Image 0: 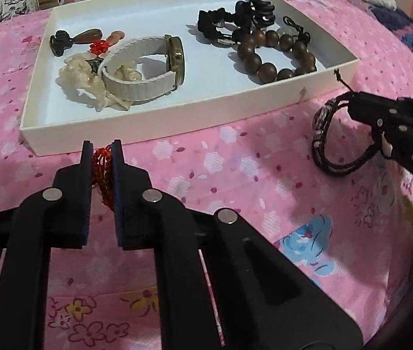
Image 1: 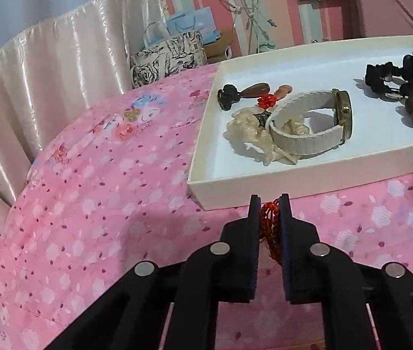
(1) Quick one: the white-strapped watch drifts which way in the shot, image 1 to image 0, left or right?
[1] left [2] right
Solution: 1
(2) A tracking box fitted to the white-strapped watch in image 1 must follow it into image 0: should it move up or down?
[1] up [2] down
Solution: 1
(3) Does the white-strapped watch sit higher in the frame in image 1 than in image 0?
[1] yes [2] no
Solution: 2
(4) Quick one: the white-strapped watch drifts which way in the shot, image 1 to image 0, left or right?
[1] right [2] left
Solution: 2
